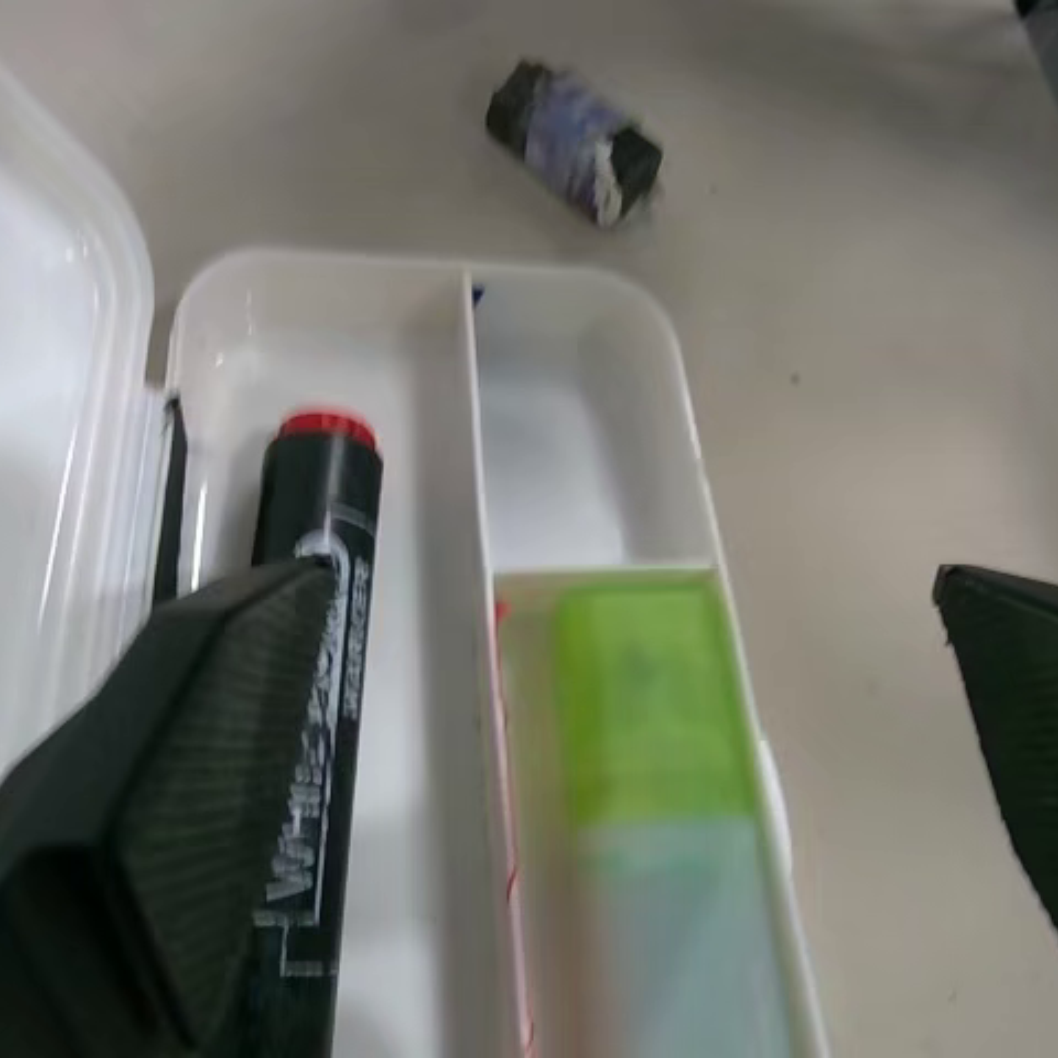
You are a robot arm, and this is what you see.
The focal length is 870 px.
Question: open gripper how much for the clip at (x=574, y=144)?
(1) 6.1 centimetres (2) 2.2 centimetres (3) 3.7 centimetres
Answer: (2) 2.2 centimetres

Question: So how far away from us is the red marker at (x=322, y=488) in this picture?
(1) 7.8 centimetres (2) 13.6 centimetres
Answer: (2) 13.6 centimetres

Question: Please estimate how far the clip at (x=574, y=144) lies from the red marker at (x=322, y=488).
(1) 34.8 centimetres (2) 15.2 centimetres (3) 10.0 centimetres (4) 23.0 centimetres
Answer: (3) 10.0 centimetres

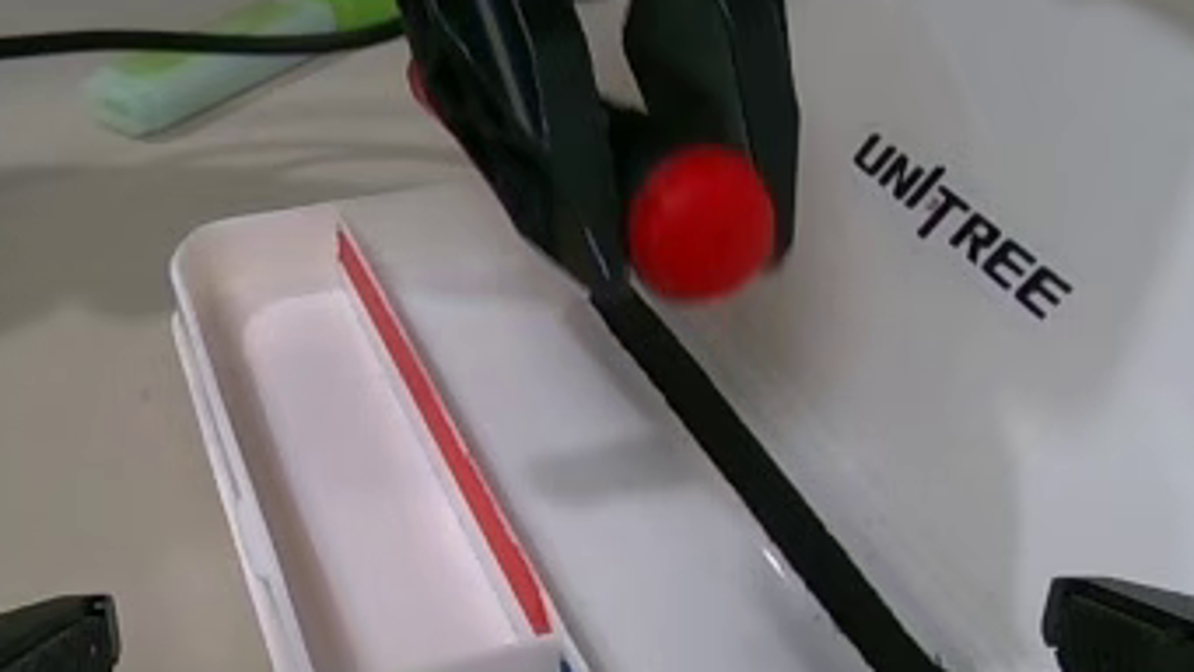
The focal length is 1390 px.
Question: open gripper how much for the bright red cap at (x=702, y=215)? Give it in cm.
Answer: 1.9 centimetres.

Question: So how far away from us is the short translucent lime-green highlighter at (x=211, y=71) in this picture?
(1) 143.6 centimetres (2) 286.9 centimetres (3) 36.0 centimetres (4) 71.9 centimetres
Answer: (3) 36.0 centimetres

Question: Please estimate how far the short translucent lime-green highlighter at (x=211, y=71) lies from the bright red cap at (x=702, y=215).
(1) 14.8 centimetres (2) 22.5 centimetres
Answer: (2) 22.5 centimetres

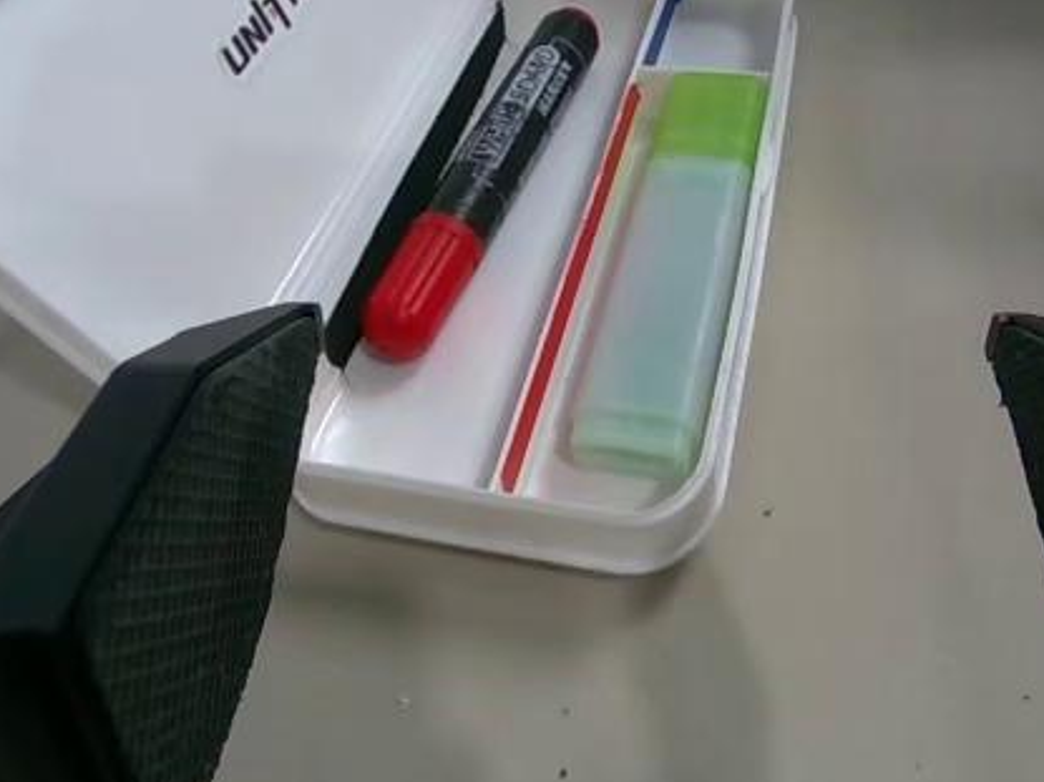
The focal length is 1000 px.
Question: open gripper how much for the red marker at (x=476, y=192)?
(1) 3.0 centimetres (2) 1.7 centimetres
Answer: (2) 1.7 centimetres

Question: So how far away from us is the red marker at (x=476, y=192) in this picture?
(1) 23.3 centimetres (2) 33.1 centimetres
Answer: (1) 23.3 centimetres

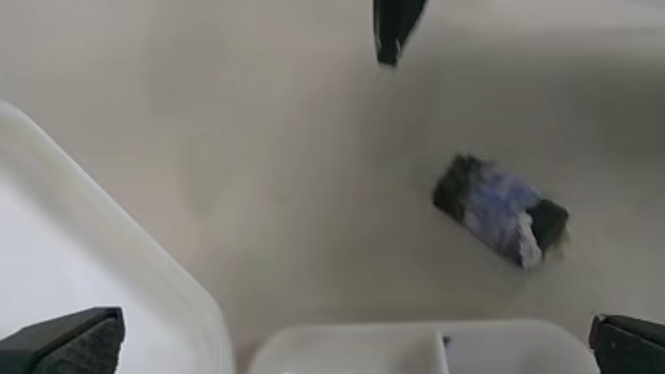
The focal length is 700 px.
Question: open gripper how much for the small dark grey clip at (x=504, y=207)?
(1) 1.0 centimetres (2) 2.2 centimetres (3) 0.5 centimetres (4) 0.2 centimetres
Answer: (2) 2.2 centimetres

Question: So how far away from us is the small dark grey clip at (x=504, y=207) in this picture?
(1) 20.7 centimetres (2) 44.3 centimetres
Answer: (1) 20.7 centimetres

